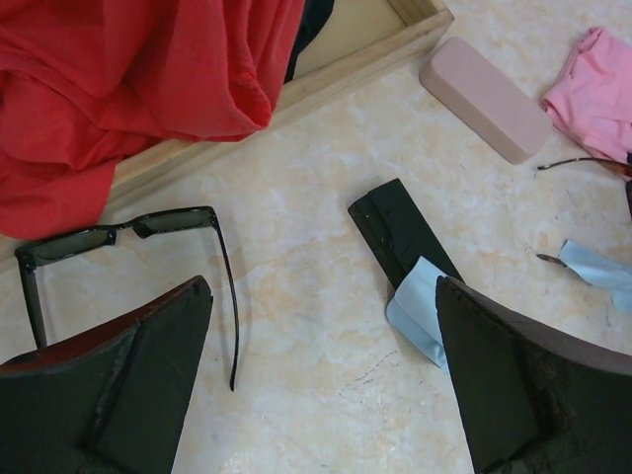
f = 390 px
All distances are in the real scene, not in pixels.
**Question:** How far is it from point x=554, y=314 over to point x=33, y=141? Round it. Answer in a sentence.
**Answer:** distance from point x=554, y=314 to point x=33, y=141 is roughly 51cm

**Question:** Along the viewing direction, how far away is point x=84, y=241? Round it. Answer in a sentence.
**Answer:** The distance from the camera to point x=84, y=241 is 30cm.

**Question:** What's the distance from my viewpoint to point x=28, y=85? Round it. Answer in a sentence.
**Answer:** The distance from the camera to point x=28, y=85 is 26cm.

**Question:** Estimate how far from the lens point x=168, y=375 is. Round it. Answer in a sentence.
**Answer:** The distance between the lens and point x=168, y=375 is 11cm.

**Question:** What's the camera depth reading for point x=33, y=141? Round it. Answer in a sentence.
**Answer:** Point x=33, y=141 has a depth from the camera of 27cm.

**Question:** Work out how far point x=586, y=101 is from the camera's viewpoint. Round it. Answer in a sentence.
**Answer:** The depth at point x=586, y=101 is 49cm.

